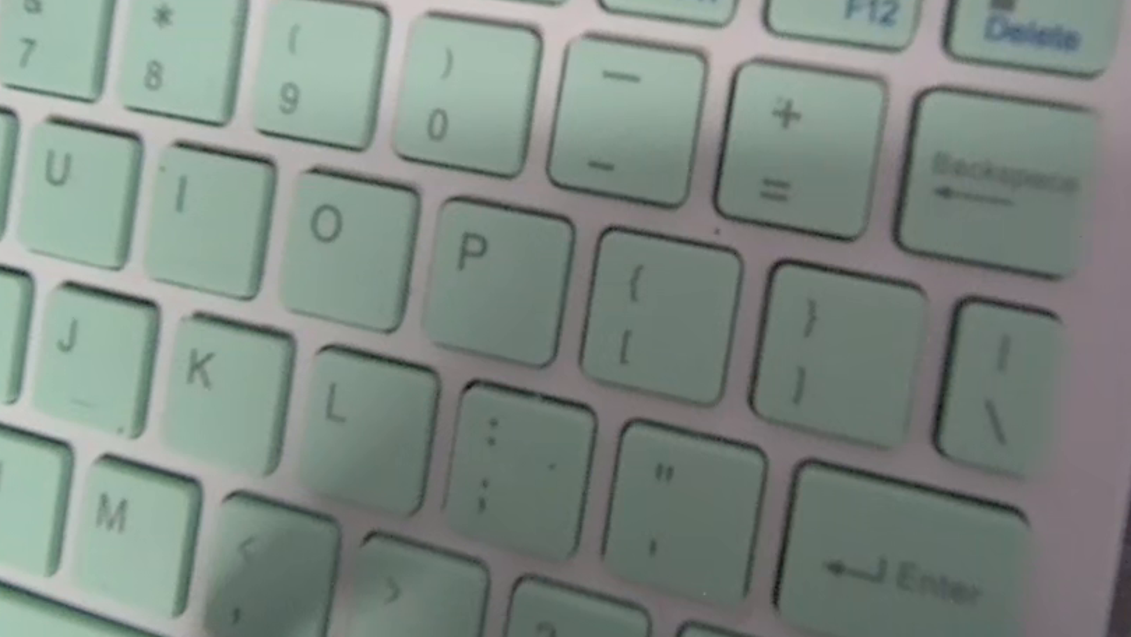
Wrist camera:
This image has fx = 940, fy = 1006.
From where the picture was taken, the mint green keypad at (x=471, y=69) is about 4.0 inches away.
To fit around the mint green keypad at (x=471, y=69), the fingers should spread 0.6 inches.
